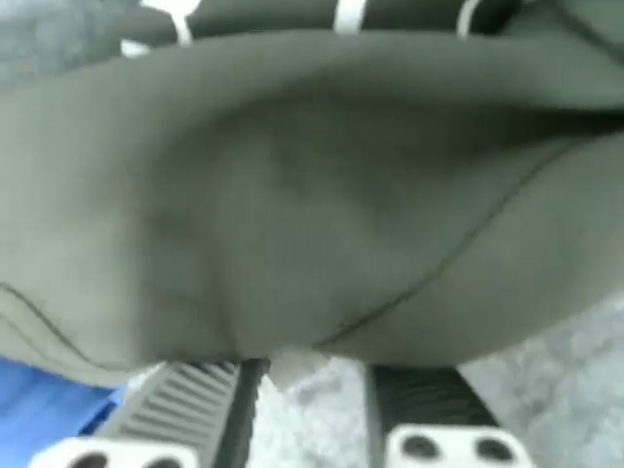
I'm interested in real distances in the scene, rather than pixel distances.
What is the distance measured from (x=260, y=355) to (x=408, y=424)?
0.053 m

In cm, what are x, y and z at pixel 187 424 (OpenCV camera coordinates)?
(-2.8, 4.3, 10.2)

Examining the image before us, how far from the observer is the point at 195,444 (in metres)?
0.096

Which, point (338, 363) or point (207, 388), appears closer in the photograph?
point (207, 388)

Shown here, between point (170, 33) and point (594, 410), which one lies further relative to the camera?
point (594, 410)

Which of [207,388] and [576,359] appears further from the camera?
[576,359]

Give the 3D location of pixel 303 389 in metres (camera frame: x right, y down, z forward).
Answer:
(-0.002, 0.051, 0.146)

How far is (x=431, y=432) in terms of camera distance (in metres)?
0.095

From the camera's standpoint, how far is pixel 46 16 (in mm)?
98

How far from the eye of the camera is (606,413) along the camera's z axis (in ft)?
0.511

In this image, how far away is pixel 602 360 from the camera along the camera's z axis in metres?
0.144

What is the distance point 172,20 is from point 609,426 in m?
0.192

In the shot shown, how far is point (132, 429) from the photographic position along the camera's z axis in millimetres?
99

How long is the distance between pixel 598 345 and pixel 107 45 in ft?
0.537

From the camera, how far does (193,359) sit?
0.440 feet

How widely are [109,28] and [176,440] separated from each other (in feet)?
0.304

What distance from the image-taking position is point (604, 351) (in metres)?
0.142

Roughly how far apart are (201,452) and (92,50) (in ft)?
0.304

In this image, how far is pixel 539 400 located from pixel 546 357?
0.066ft

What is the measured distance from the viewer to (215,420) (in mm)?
104

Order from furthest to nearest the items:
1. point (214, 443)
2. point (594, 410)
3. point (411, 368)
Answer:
point (594, 410), point (411, 368), point (214, 443)

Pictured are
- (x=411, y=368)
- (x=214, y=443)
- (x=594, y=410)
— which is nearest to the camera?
(x=214, y=443)

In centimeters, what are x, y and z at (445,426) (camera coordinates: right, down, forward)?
(3.0, 4.3, 10.0)
